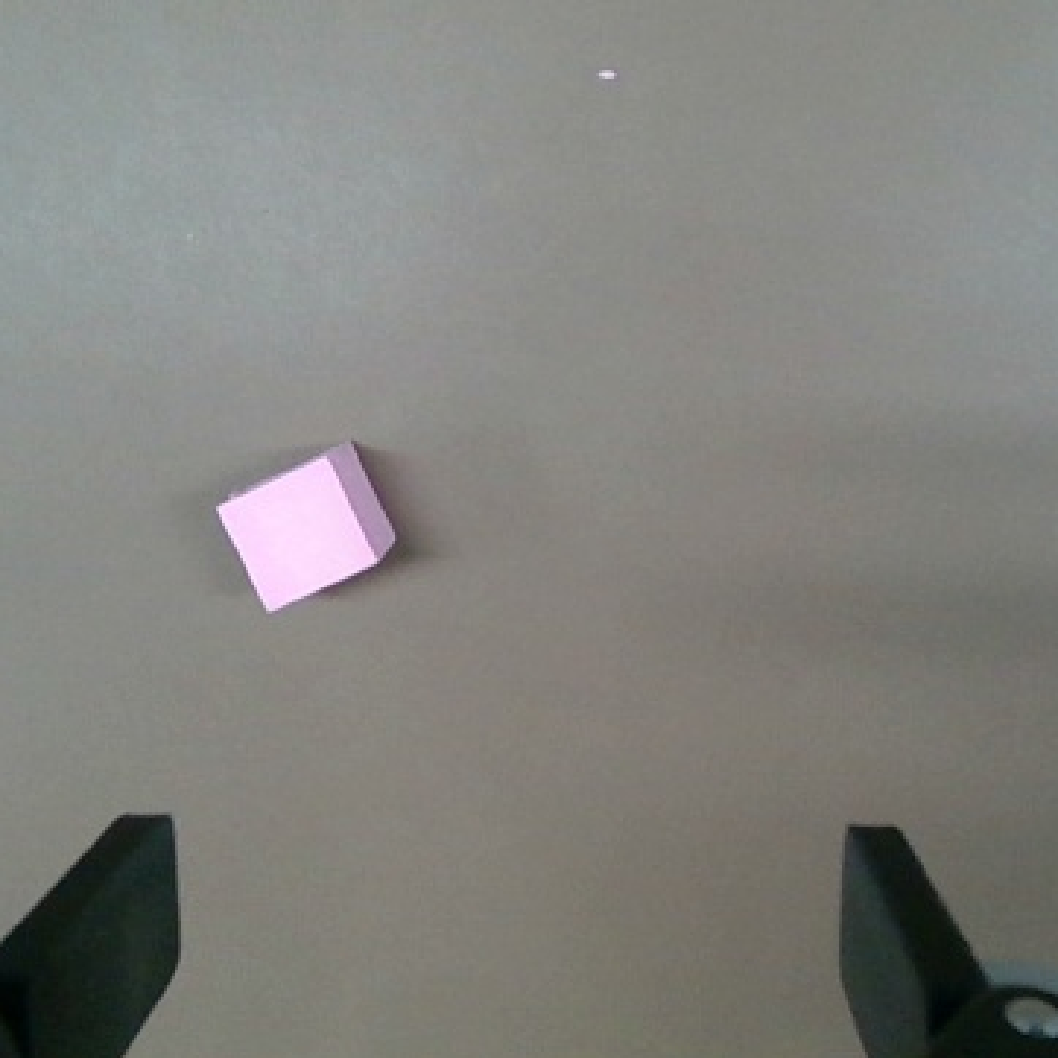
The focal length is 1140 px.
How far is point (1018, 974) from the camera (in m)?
0.654
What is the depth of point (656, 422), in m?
0.612
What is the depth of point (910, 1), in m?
0.584
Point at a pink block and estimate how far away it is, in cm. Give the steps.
Location: (311, 530)
Edge pixels: (284, 475), (335, 583)
Apparent span = √((335 - 284)² + (583 - 475)²) = 119 px
Real span ≈ 5.9 cm
Distance = focal length × real span / apparent span = 1140 × 5.9 / 119 = 56.5 cm
